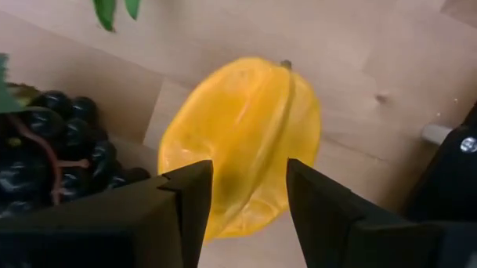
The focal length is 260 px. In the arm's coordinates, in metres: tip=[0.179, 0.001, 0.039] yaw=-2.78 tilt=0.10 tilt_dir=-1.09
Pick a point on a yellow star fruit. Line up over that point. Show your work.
Yellow star fruit: pixel (242, 135)
Going straight down, the gripper lands at: (250, 169)
Gap right in the image ≈ -0.003 m
Gap up in the image ≈ 0.014 m
Image right, in the arm's axes = (cos(yaw), sin(yaw)) = (cos(-2.78), sin(-2.78)) = (-0.935, -0.354)
Image up, in the arm's axes = (-sin(yaw), cos(yaw)) = (0.354, -0.935)
Move = gap right × image right + gap up × image up = -0.003 × (-0.935, -0.354) + 0.014 × (0.354, -0.935) = (0.008, -0.012) m
Goal = tip + move = (0.179, 0.001) + (0.008, -0.012) = (0.187, -0.011) m
Length of the move = √(0.008² + (-0.012)²) = 0.014 m
Lined up before moving (within 0.02 m)? 0.014 < 0.02, so yes
